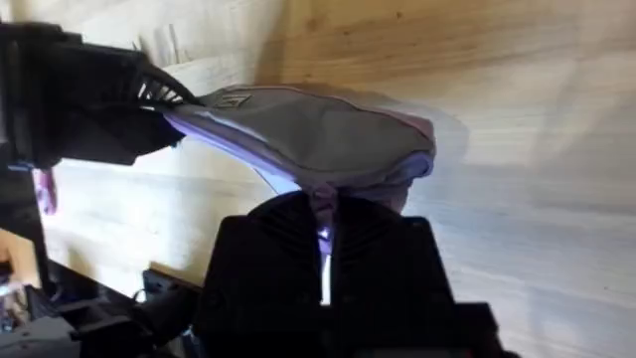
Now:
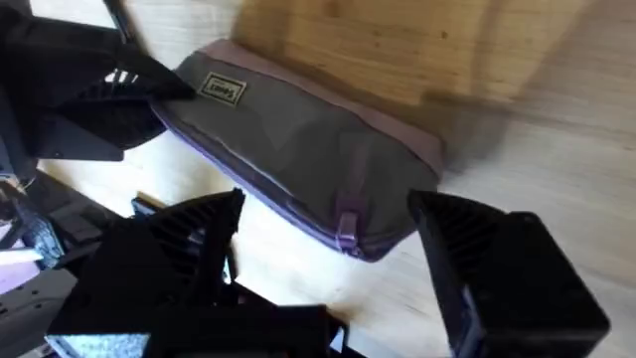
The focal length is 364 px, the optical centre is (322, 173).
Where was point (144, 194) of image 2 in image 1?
[157, 264]
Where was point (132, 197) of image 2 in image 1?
[144, 269]
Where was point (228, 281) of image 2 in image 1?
hidden
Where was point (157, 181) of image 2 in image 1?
[171, 243]
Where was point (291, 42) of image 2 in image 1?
[283, 63]
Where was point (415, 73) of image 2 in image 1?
[383, 55]
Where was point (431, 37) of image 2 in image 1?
[390, 21]
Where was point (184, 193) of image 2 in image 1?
[194, 248]
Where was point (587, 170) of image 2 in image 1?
[551, 92]
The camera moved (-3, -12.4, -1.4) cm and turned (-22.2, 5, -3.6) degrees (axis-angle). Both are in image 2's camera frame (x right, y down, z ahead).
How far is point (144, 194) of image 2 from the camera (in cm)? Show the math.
Match in image 1: (157, 264)
Lens distortion: small
Corrected for the turn = (157, 264) rotated by (22.2, -5, 3.6) degrees = (119, 110)
Shift in y = 110 - 194 = -84 px
Pixels from centre = 110 - 173 = -63 px
Depth = (focal length · move down - pixels from centre · move ahead) / shift = (364 · (-12.4) - (-63) · (-1.4)) / (-84) = (-4513.6 - 88.2) / (-84) = -4601.8 / (-84) = 54.8 cm
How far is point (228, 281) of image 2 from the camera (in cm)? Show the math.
Match in image 1: hidden, so can't triangulate
Depth ≈ 50.2 cm
